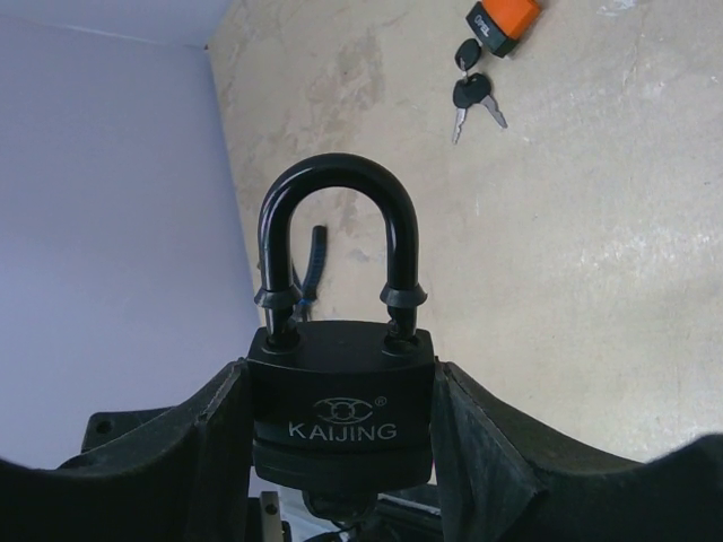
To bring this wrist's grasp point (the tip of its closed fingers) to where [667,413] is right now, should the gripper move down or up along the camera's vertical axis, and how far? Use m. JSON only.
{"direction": "down", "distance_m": 0.059}

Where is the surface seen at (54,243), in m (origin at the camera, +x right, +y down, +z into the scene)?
(-0.428, -0.039, 0.670)

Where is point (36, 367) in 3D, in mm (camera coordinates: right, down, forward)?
(-427, 127, 628)

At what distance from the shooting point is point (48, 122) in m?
0.698

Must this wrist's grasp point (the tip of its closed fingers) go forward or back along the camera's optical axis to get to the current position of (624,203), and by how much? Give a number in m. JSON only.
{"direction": "forward", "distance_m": 0.192}

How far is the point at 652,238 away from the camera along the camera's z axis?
325 millimetres

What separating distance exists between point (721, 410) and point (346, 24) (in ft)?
1.632

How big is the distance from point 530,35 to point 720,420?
29.8cm

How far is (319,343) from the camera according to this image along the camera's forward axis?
0.141m

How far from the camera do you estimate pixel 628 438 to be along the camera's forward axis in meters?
0.352

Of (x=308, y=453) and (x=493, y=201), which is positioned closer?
(x=308, y=453)

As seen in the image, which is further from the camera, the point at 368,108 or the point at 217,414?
the point at 368,108

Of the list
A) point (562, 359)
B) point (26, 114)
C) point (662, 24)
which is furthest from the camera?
point (26, 114)

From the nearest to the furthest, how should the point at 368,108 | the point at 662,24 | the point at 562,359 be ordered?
the point at 662,24 → the point at 562,359 → the point at 368,108

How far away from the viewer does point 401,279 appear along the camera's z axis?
131mm

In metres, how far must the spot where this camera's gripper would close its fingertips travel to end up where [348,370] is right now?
0.019

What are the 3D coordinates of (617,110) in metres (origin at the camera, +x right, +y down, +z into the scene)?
(0.173, -0.109, 0.334)

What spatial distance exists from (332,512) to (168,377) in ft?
2.123

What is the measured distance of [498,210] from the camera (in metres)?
0.417

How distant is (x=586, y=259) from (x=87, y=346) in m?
0.635

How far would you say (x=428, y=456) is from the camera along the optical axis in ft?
0.464

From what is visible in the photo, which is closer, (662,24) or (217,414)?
(217,414)

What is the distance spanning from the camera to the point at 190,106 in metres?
0.833

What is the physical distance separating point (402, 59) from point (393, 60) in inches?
0.52

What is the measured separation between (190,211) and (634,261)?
2.161ft

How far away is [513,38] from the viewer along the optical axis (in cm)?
37.5

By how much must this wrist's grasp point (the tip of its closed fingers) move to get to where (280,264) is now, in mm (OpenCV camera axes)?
(-16, -39, -18)
